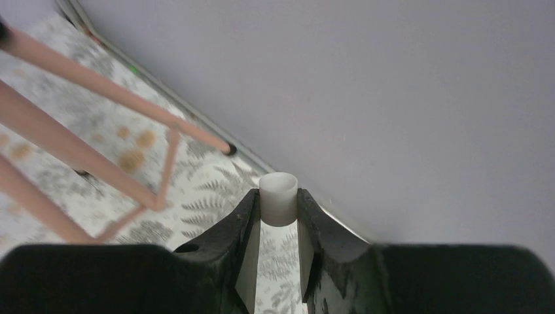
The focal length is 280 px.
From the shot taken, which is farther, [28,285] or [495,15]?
[495,15]

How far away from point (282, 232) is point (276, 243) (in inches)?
0.68

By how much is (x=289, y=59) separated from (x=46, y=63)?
191mm

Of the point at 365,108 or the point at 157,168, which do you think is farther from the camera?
the point at 157,168

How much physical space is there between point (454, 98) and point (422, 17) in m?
0.062

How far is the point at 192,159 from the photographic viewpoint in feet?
1.416

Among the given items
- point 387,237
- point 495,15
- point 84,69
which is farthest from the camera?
point 387,237

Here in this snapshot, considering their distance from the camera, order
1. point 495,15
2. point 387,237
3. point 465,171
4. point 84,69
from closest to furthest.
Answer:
1. point 495,15
2. point 84,69
3. point 465,171
4. point 387,237

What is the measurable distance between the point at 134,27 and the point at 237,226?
1.579ft

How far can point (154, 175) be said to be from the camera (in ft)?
1.364

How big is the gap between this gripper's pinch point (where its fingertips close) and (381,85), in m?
0.141

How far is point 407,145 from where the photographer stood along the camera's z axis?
0.258 m

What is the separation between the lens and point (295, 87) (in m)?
0.303

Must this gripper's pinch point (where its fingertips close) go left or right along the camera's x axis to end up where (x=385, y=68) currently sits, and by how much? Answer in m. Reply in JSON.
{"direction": "right", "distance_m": 0.082}

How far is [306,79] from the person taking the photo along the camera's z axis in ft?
0.927

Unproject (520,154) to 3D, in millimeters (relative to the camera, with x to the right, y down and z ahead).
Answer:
(168, -4, 195)

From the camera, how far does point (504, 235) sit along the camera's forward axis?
0.258m

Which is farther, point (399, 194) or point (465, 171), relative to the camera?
point (399, 194)

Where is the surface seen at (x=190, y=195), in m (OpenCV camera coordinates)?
(-0.129, 0.051, 0.407)

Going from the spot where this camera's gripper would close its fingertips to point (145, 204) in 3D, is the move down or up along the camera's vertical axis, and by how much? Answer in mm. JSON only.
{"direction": "down", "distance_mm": 36}

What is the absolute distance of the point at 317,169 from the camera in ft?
1.296

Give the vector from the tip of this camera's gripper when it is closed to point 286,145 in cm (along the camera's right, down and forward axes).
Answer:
(1.1, -3.9, 25.6)

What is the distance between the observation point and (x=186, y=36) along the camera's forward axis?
0.370 m

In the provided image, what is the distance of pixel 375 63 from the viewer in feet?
0.719

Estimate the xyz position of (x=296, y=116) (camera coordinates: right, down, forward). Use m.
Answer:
(0.020, -0.053, 0.338)

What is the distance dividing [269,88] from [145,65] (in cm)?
31.9

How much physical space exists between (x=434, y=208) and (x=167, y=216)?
1.097 feet
